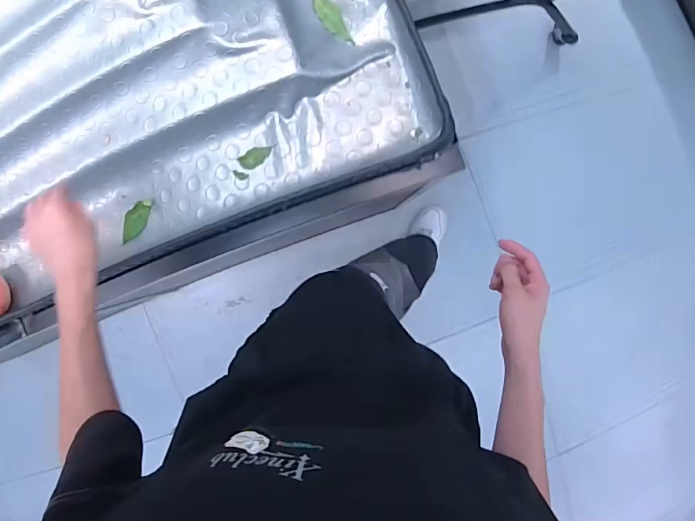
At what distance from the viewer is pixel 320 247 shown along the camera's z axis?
1.641 meters

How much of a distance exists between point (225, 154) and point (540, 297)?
46.0 cm

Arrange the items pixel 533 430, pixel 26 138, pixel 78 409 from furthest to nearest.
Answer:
pixel 26 138
pixel 533 430
pixel 78 409

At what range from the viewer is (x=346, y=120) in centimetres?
65.8

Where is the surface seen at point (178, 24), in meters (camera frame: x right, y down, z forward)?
(-0.222, -0.315, 0.558)

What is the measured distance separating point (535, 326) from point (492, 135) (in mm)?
1305

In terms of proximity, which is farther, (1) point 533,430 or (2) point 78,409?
(1) point 533,430

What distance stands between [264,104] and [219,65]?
0.083m

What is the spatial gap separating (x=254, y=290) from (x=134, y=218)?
1021mm

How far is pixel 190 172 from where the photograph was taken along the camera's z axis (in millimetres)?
660

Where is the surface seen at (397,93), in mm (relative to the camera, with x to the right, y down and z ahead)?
(69, -235, 653)

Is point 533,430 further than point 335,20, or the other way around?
point 335,20

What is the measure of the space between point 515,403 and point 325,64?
1.651 feet

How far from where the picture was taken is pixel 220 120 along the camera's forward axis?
2.099 feet

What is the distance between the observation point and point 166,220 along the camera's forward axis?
26.02 inches

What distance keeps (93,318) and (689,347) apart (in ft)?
6.787

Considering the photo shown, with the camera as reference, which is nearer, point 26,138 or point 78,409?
point 78,409

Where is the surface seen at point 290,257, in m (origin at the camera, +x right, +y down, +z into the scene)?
(-0.195, -0.010, 1.670)

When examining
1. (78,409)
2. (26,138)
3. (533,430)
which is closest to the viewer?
(78,409)

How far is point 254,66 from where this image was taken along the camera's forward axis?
60.5cm

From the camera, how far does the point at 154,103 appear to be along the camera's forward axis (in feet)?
1.986

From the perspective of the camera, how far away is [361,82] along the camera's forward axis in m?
0.655

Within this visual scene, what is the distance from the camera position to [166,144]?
2.117ft
